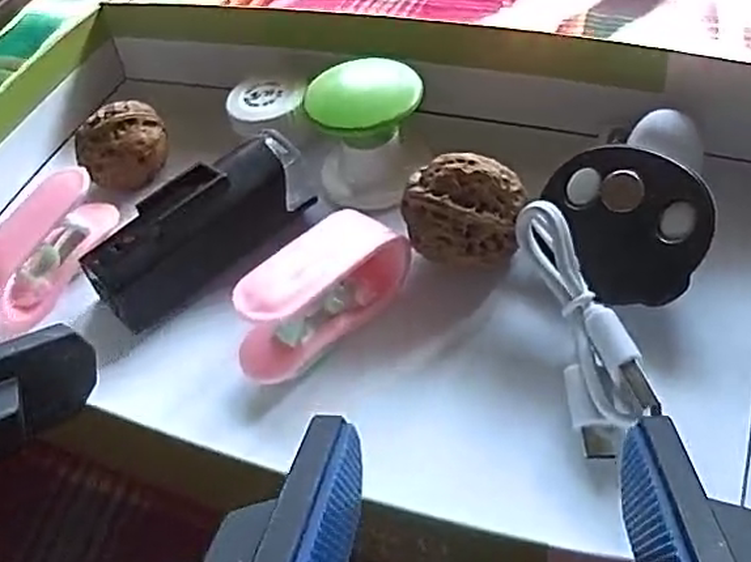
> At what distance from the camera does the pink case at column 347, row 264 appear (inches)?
7.2
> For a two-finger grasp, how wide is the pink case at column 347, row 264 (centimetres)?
2.5
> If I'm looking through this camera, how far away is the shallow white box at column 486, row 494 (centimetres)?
16.5
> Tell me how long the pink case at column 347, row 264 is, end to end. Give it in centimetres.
4.7
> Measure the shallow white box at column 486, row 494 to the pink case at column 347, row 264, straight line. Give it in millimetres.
60
